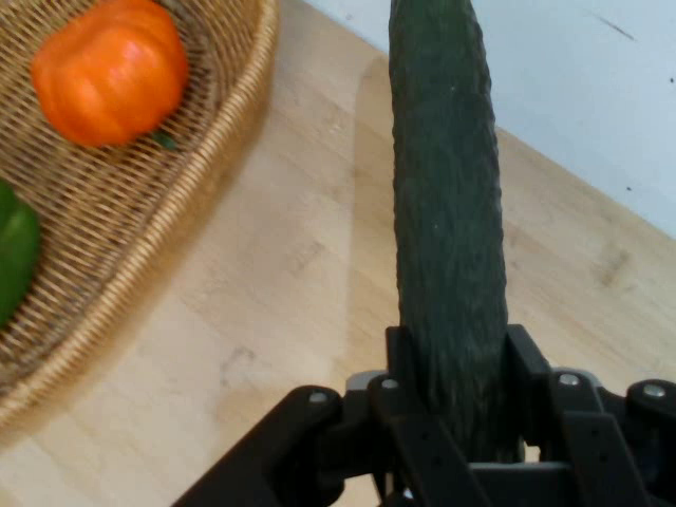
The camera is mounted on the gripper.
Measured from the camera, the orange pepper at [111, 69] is 0.31 meters away.
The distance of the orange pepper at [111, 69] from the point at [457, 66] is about 0.19 meters.
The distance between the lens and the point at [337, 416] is 0.13 meters.
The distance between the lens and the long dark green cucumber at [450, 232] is 0.17 meters.
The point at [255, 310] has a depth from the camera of 0.33 meters.
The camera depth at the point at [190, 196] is 0.29 meters.
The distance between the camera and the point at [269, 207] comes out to 0.35 meters.
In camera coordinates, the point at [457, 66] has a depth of 0.18 meters.
